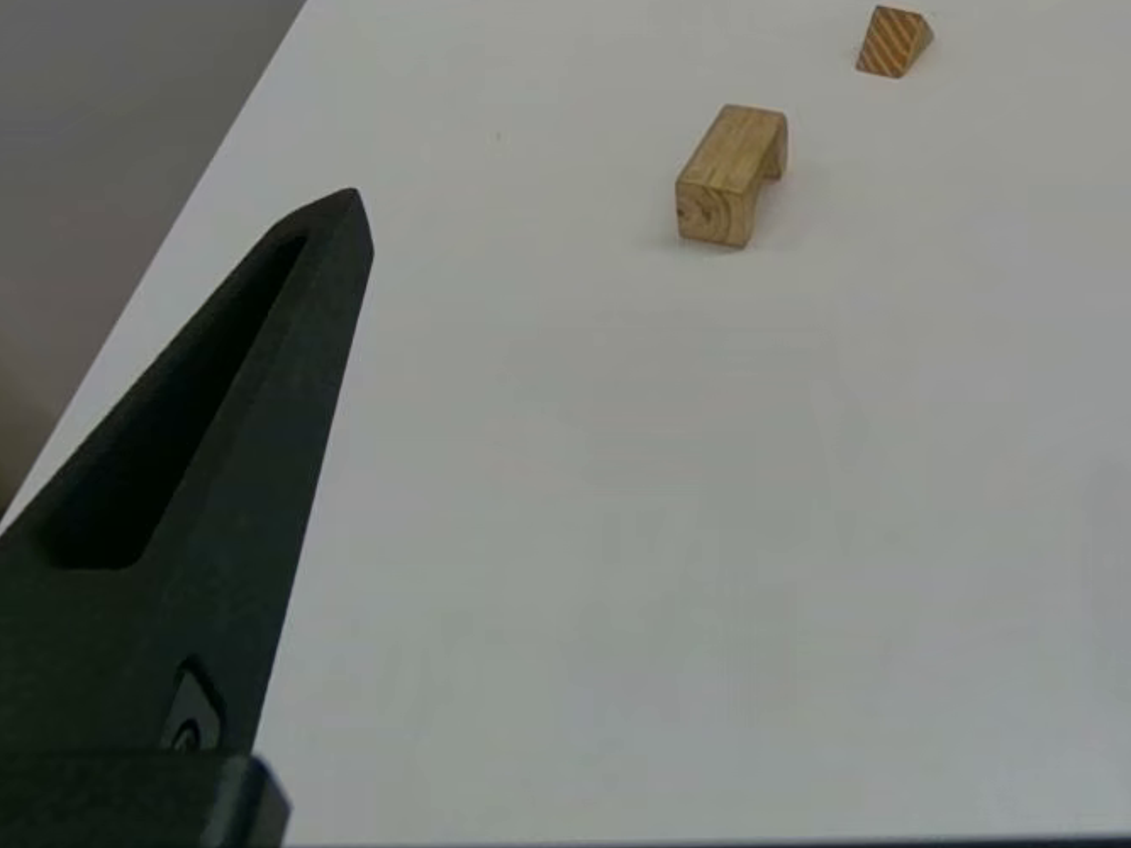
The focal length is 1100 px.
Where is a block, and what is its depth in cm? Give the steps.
Location: (736, 161)
Endpoints: (697, 240), (762, 111)
Size in pixels = sqrt((762 - 697)^2 + (240 - 111)^2) = 144 px
Real size: about 6.3 cm
Distance from the camera = focal length * real size / size in pixels = 1100 * 6.3 / 144 = 48.1 cm
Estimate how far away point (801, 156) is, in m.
0.50
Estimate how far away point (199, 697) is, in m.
0.08
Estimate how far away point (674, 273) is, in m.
0.45
